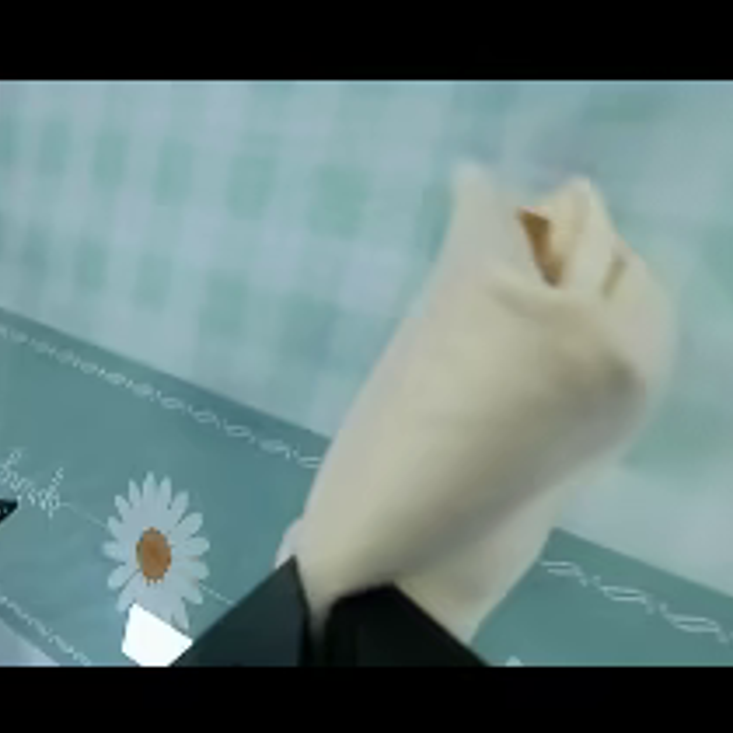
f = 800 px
Q: Determine whether pixel [322, 427] is positioned farther from the camera than pixel [75, 277]. Reply YES or NO.
A: NO.
Q: Pixel [441, 151] is it farther from camera than pixel [116, 500]? Reply YES or NO.
A: NO.
Q: what depth is pixel [514, 623] at
No need to be exact. Say it as you would aloud.
A: Forty-three centimetres.
Q: At what distance from the camera does pixel [605, 556] appear? No need to be exact. Say it as you would aloud.
A: Forty-one centimetres.
Q: Say the depth of pixel [483, 158]. No need to be exact. Say it as you would aloud.
A: Forty-five centimetres.
